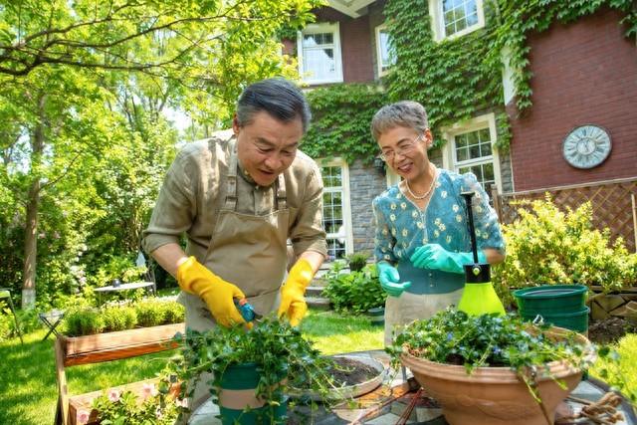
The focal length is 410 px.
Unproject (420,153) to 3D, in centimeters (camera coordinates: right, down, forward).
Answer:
(42, -24, 170)

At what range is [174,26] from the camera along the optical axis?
3920 mm

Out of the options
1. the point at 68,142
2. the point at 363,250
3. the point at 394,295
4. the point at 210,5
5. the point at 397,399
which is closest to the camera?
the point at 397,399

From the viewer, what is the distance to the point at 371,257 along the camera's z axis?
29.9ft

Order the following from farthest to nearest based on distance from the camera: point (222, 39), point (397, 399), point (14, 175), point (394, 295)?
point (14, 175) > point (222, 39) > point (394, 295) > point (397, 399)

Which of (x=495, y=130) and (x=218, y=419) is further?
(x=495, y=130)

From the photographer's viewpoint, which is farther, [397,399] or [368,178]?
[368,178]

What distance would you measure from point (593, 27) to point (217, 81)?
5.87m

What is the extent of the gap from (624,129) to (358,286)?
4545 mm

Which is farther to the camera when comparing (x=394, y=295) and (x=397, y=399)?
(x=394, y=295)

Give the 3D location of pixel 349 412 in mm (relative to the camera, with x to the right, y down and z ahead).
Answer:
(84, 539, 1117)

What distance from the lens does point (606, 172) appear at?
623 cm

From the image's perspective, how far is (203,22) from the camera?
3.64 m

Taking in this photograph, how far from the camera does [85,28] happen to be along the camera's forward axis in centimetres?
404

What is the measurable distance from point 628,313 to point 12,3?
6.15m

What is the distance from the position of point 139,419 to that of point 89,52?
347 centimetres

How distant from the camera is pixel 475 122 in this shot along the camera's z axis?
790cm

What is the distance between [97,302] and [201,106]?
4.33 m

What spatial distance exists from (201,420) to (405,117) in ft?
4.23

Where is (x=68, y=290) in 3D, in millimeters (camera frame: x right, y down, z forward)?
(-5390, 1672, 8930)

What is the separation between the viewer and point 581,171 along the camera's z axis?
6.48 m

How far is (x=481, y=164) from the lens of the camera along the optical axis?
803cm

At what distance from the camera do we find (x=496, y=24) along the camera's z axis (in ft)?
24.3
